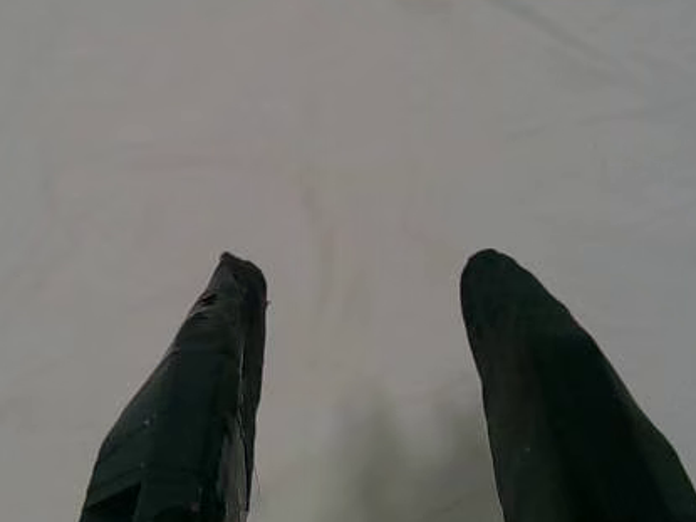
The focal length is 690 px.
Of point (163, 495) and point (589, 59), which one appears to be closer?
point (163, 495)

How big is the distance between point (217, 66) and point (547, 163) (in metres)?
0.238

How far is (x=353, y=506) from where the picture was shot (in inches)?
12.85

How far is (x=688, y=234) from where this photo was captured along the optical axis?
32.8 cm

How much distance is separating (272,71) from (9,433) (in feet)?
0.918

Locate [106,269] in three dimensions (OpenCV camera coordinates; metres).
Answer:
(-0.153, 0.005, 0.426)

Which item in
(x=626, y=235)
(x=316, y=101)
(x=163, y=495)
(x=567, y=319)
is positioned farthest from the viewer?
(x=316, y=101)

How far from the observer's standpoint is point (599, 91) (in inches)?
14.55

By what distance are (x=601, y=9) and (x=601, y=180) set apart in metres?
0.109

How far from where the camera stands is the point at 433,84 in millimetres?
404

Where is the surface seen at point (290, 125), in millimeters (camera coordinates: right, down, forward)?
(-36, -85, 426)

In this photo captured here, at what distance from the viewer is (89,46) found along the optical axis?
1.721 feet

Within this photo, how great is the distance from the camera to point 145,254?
42.1 cm

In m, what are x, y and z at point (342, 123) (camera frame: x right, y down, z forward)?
(-0.003, -0.084, 0.414)

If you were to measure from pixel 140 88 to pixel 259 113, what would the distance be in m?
0.109

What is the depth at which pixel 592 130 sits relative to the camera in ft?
1.188

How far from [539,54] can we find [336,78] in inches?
4.81

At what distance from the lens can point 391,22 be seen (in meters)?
0.434

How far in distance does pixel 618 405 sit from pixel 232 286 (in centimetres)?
4.9

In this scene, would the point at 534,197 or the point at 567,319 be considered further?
the point at 534,197

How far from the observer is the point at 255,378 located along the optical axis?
89 millimetres

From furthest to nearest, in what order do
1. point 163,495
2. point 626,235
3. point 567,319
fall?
point 626,235
point 567,319
point 163,495

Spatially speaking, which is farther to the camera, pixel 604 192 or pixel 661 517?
pixel 604 192
